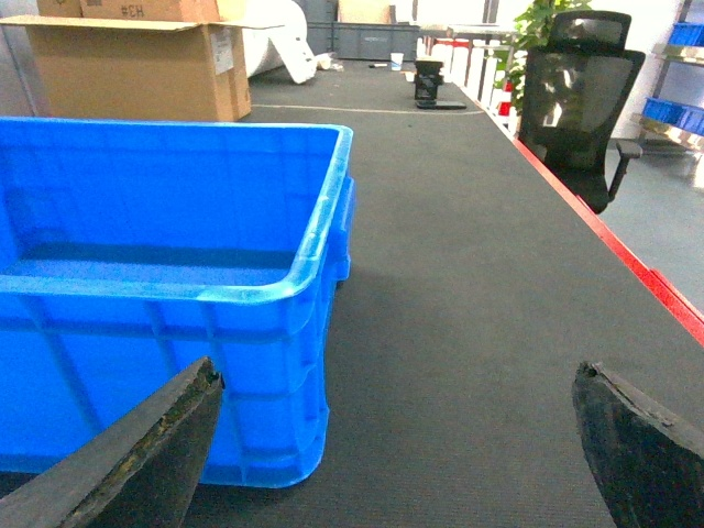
I'd like the distance from the camera to the point at (528, 369). I need it in cm. Roughly is fine. Use a full sentence. Answer: The estimated depth of the point at (528, 369) from the camera is 41 cm.
Depth to the point at (609, 427), please. I need it in cm. Roughly is fine. Tell me briefly. Answer: The depth at the point at (609, 427) is 9 cm.
What is the distance between the camera and the point at (34, 153), in cm? Roughly is fine. Use a full sentence. Answer: The camera sees the point at (34, 153) at a depth of 50 cm.
Which is farther out, the point at (308, 329) or the point at (136, 183)? Use a full sentence. Answer: Given the point at (308, 329) and the point at (136, 183), the farther one from the lens is the point at (136, 183).
